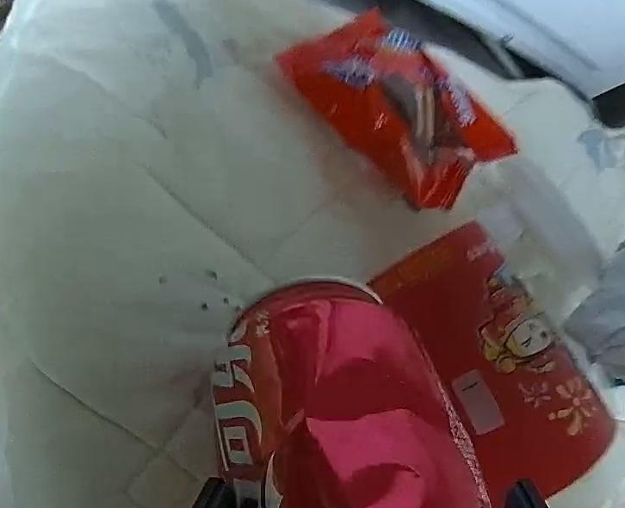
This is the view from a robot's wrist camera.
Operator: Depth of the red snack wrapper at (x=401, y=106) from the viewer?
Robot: 22.8 cm
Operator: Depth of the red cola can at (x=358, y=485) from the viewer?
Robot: 9.6 cm
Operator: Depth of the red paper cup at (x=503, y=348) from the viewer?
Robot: 17.7 cm
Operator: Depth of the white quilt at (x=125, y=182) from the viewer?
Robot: 18.0 cm
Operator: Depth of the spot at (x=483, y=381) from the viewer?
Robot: 17.7 cm
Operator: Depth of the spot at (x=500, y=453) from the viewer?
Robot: 17.2 cm
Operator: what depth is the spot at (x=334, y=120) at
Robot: 23.7 cm
